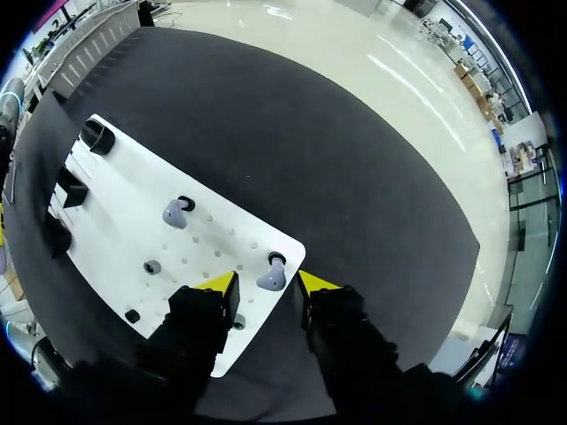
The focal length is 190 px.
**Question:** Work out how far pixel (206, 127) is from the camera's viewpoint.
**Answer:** It's 153 mm away.

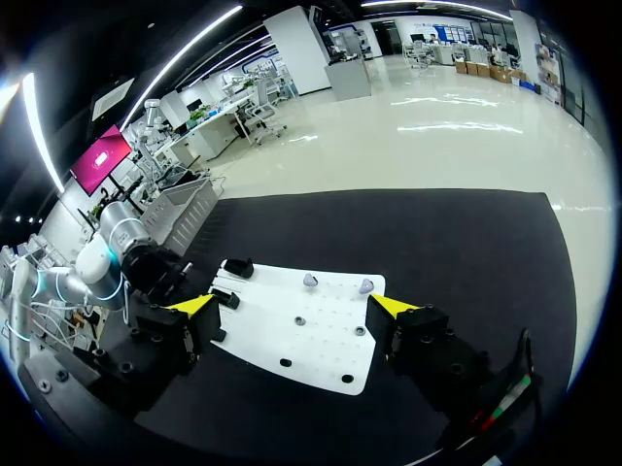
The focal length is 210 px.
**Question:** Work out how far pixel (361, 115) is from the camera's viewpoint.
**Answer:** It's 2494 mm away.

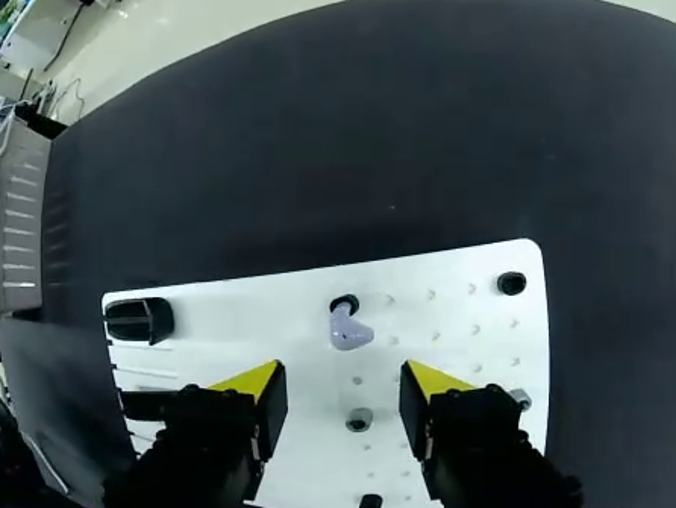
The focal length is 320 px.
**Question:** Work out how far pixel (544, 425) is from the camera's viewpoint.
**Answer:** It's 126 mm away.

